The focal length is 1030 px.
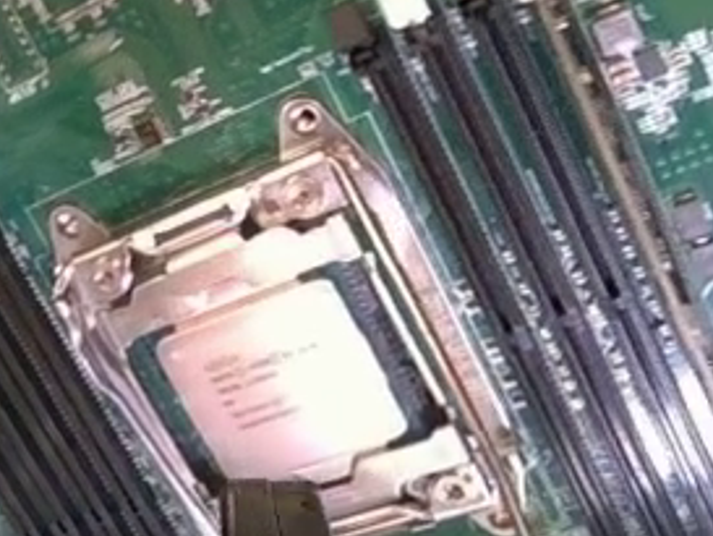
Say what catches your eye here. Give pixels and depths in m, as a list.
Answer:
- cpu [262, 377]: 0.213 m

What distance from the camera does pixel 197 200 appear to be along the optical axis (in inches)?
8.09

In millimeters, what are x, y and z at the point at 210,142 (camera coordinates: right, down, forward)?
(-29, -25, 202)

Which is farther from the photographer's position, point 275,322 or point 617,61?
point 275,322

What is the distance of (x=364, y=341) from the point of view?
0.21 m

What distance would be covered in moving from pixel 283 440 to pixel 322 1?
91mm

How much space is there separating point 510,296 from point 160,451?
0.09 m

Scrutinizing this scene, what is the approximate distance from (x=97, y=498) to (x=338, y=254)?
0.290 ft

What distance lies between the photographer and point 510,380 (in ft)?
0.70

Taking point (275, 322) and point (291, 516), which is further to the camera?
point (275, 322)

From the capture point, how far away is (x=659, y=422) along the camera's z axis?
211mm

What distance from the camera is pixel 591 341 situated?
0.676ft

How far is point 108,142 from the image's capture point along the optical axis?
20.5 centimetres

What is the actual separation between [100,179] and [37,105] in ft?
0.07

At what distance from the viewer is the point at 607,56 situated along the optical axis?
0.18m

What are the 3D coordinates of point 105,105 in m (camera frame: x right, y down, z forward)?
(-0.050, -0.033, 0.202)

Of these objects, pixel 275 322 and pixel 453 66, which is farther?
pixel 275 322

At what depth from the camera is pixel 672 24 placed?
0.601ft
